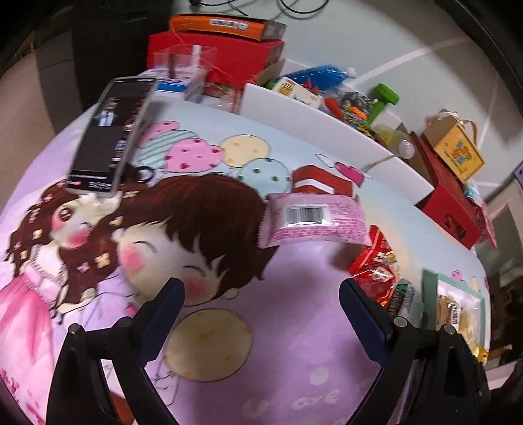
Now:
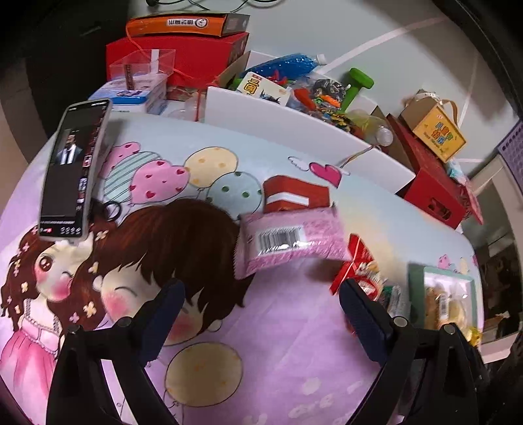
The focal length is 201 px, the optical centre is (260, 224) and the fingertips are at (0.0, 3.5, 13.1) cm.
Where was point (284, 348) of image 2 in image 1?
[297, 328]
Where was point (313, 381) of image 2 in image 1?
[322, 371]
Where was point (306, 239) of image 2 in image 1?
[330, 217]
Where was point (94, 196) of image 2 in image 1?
[128, 161]
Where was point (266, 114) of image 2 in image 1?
[298, 114]
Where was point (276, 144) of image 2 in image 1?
[305, 143]
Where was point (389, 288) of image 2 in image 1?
[404, 285]
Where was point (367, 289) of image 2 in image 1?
[385, 275]
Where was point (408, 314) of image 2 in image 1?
[419, 318]
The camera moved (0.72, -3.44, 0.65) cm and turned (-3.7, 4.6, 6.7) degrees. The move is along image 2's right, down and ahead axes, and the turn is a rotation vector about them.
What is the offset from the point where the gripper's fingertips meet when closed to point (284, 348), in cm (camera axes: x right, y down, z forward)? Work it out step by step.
In image 1: (297, 328)
Lens distortion: too large to triangulate
Depth by eye: about 15.2 cm
Right of the camera: about 2.1 cm
Down from the camera: about 10.8 cm
From the fingertips = (right, down, depth) - fingertips = (2.1, 10.8, 15.2) - (0.0, 3.5, 13.1) = (2.1, 7.3, 2.1) cm
Between the fingers? no
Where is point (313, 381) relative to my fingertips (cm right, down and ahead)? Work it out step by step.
In image 1: (322, 371)
Lens distortion: too large to triangulate
Depth by eye: about 14.2 cm
Right of the camera: about 5.0 cm
Down from the camera: about 14.7 cm
From the fingertips = (right, down, depth) - fingertips = (5.0, 14.7, 14.2) - (0.0, 3.5, 13.1) = (5.0, 11.2, 1.1) cm
Between the fingers? no
